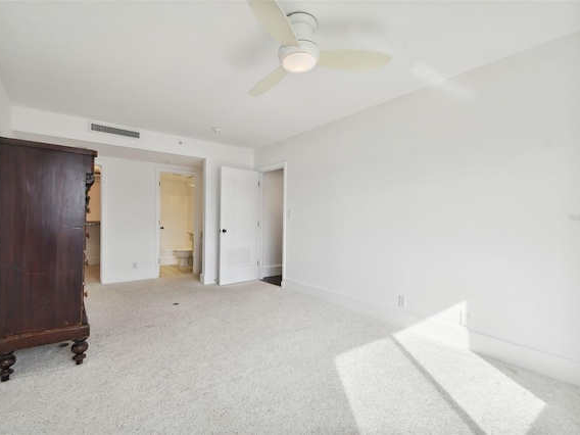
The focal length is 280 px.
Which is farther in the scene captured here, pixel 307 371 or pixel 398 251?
pixel 398 251

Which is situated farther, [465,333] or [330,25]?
[465,333]

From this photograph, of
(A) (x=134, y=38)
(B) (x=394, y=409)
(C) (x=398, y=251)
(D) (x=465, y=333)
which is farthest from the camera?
(C) (x=398, y=251)

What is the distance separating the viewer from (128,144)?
3.95m

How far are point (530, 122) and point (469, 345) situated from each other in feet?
6.15

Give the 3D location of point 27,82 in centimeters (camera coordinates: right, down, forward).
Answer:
(-253, -130, 263)

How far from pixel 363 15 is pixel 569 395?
2.78 m

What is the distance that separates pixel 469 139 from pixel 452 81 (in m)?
0.57

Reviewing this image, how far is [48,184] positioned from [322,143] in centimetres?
305

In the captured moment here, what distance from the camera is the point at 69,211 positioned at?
206 cm

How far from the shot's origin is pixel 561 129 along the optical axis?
211 centimetres

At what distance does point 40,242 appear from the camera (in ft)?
6.47

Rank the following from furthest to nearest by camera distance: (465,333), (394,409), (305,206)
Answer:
(305,206), (465,333), (394,409)

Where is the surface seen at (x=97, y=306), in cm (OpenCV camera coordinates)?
(-238, 110, 341)

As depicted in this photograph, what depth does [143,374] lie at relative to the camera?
1992 millimetres

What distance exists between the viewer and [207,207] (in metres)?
4.72

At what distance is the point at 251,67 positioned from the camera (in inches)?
95.4

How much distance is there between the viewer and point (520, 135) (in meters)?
2.29

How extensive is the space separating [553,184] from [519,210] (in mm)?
272

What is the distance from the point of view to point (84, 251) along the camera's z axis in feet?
6.99

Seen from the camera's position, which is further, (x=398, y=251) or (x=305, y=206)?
(x=305, y=206)

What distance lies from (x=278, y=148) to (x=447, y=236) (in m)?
2.94

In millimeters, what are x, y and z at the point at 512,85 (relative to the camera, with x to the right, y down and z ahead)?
(1750, -1045, 2316)
